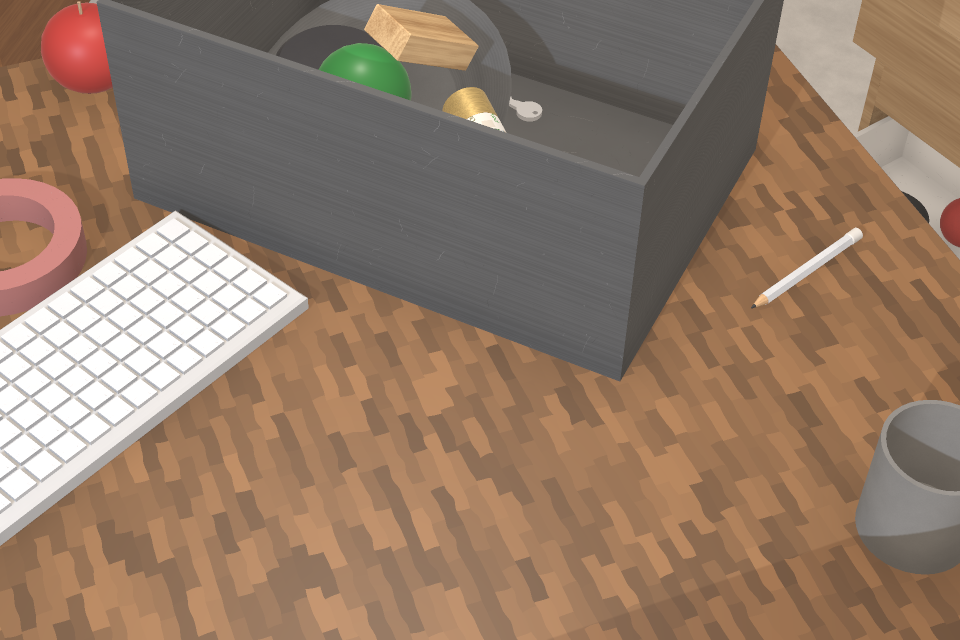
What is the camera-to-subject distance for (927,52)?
6.551 ft

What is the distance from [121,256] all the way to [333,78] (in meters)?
0.215

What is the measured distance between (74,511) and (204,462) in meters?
0.083

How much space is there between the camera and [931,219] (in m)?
2.271

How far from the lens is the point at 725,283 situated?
3.567 feet

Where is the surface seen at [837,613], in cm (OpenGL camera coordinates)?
(20.5, -16.8, -90.6)

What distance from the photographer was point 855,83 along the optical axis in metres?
2.738

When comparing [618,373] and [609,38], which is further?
[609,38]

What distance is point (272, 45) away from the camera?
1.235 m

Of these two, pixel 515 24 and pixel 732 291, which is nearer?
pixel 732 291

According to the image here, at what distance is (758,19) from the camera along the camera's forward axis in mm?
1031

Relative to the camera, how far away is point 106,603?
90.2 centimetres

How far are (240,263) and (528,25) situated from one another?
11.88 inches

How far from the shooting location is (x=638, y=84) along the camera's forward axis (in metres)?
1.188

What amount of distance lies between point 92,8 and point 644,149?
42.8 centimetres

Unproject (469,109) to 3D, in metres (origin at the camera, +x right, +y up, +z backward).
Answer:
(-0.007, 0.143, -1.073)

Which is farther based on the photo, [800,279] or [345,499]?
[800,279]
